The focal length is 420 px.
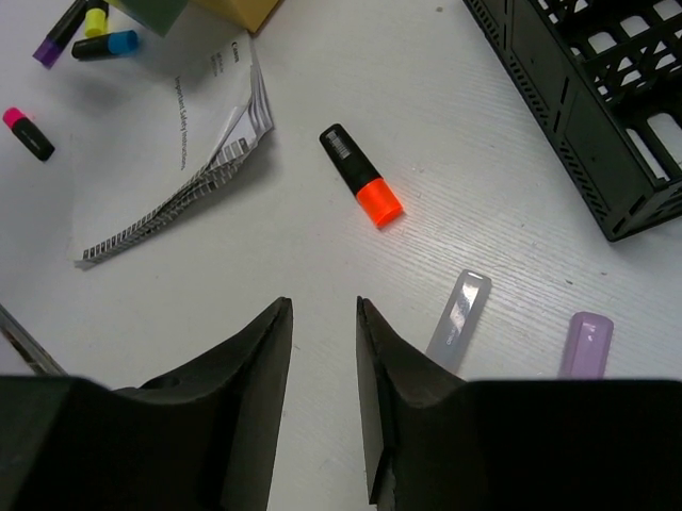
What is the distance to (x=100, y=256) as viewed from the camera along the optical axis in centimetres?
43.5

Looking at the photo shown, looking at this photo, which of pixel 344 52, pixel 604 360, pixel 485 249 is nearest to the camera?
pixel 604 360

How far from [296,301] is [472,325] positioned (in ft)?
0.470

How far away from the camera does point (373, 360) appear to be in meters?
0.092

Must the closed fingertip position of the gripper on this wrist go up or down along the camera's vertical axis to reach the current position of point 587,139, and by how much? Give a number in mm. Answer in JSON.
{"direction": "up", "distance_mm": 90}

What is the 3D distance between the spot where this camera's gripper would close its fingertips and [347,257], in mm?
199

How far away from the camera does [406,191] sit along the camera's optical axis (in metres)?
0.344

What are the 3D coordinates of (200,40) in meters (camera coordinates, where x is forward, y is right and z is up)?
(0.473, -0.161, 0.253)

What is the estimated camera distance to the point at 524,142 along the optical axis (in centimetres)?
32.0

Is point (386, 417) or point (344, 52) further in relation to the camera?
point (344, 52)

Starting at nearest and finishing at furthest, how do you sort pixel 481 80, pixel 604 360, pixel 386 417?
pixel 386 417
pixel 604 360
pixel 481 80

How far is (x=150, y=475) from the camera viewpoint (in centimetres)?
4.9

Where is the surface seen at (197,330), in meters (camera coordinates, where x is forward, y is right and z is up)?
(0.381, -0.131, -0.063)

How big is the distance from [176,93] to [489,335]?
0.408 meters

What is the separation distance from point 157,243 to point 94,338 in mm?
116

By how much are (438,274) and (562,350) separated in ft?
0.323

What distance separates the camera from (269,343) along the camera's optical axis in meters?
0.106

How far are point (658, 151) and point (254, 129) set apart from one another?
306 mm

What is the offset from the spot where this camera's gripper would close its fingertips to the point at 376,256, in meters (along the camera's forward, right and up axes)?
(0.190, 0.035, 0.021)

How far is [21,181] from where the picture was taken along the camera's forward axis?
20.75 inches

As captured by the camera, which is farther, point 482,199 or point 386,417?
point 482,199

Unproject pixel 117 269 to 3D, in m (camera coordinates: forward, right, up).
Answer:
(0.432, -0.233, -0.008)

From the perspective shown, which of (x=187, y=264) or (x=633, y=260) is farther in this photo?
(x=187, y=264)

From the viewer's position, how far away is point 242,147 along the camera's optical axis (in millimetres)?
357

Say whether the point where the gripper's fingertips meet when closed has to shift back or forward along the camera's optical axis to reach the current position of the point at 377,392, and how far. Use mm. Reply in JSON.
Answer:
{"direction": "back", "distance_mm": 69}

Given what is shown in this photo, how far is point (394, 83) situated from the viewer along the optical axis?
0.372 metres

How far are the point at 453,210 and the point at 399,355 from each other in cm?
25.2
